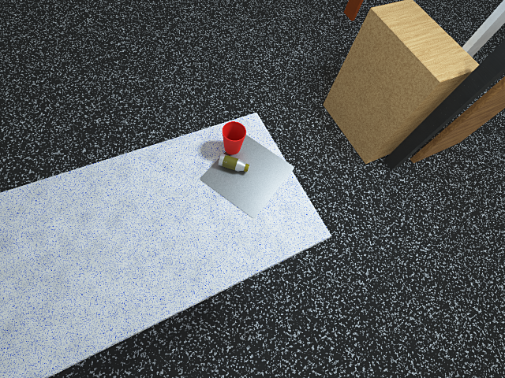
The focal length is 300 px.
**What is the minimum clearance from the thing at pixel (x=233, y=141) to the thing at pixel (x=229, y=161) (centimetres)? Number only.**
2.3

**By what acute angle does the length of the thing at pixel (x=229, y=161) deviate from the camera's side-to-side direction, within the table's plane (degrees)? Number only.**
16

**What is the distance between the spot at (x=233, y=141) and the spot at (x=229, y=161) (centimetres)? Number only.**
8.0

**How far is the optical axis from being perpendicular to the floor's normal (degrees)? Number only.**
63

